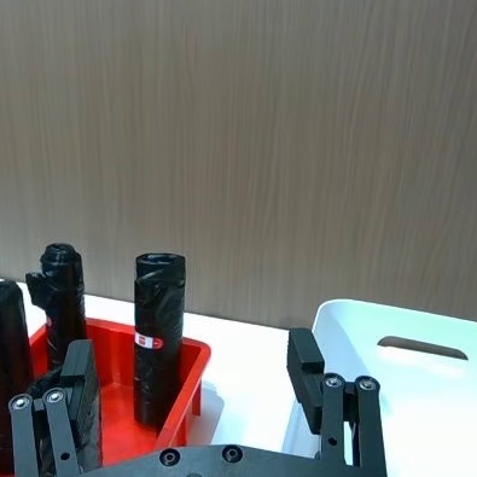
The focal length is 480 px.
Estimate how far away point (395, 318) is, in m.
0.446
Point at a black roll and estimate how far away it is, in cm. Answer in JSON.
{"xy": [160, 283], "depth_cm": 41.5}
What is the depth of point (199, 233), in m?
0.617
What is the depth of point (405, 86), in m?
0.482
